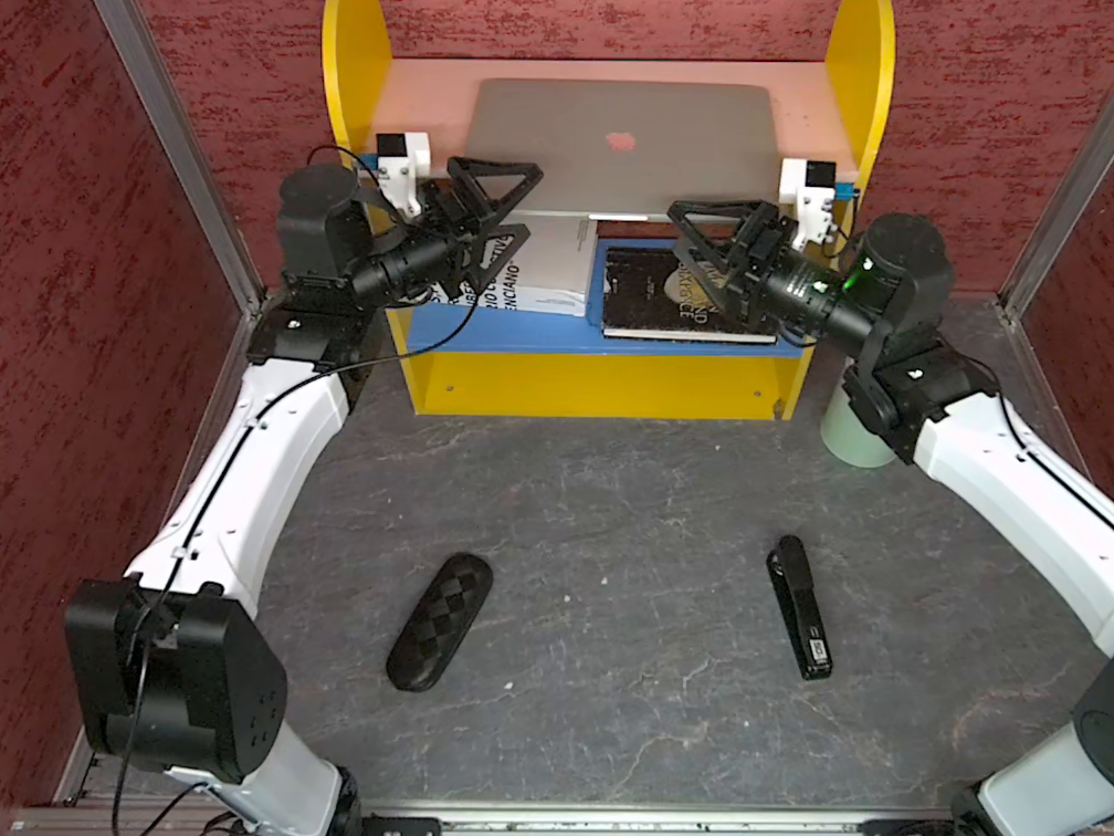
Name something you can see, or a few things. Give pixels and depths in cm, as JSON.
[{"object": "black glasses case", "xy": [438, 626], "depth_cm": 86.8}, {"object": "black stapler", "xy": [796, 586], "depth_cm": 89.8}]
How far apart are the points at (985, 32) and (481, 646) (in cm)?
91.8
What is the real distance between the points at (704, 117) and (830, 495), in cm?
50.0
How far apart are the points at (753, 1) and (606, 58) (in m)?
0.18
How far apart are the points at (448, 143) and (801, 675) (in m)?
0.68
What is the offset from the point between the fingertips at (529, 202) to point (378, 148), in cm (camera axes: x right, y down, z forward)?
-12.9, -4.1, -2.9
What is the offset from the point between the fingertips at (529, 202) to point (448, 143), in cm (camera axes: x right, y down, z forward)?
-8.9, -7.7, 8.1
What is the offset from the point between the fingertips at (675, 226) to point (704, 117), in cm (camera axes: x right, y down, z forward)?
4.0, -13.0, 11.1
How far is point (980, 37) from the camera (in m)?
0.95
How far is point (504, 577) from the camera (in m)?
0.94
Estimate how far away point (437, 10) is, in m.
0.92
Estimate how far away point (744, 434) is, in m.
1.07
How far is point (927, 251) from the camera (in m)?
0.56
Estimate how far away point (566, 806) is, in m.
0.79
